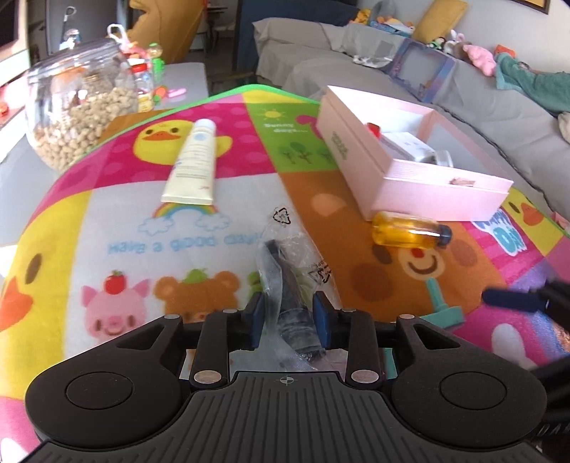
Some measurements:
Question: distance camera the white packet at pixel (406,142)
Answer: 325 millimeters

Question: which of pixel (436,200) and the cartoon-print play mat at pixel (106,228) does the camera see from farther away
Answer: Pixel (436,200)

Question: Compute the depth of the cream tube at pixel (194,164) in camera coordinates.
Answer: 239 millimeters

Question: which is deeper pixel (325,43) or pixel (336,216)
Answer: Pixel (325,43)

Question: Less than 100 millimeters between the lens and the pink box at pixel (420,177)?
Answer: No

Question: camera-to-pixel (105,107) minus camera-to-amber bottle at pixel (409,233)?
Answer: 185 millimeters

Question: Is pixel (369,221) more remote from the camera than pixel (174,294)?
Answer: Yes

